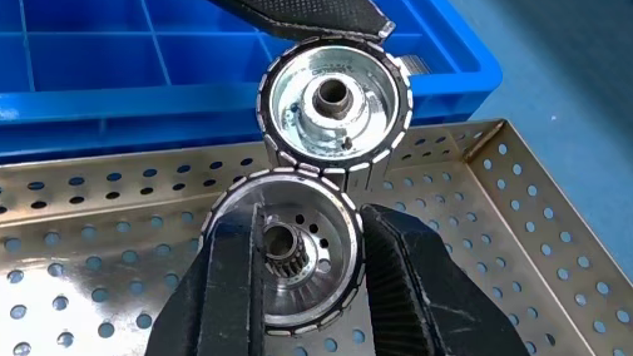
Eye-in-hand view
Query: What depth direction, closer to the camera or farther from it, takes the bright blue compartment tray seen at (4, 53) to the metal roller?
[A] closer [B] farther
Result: [A]
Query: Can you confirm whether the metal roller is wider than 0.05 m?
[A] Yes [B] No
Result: [B]
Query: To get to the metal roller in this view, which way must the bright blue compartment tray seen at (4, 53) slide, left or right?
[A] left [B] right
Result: [B]
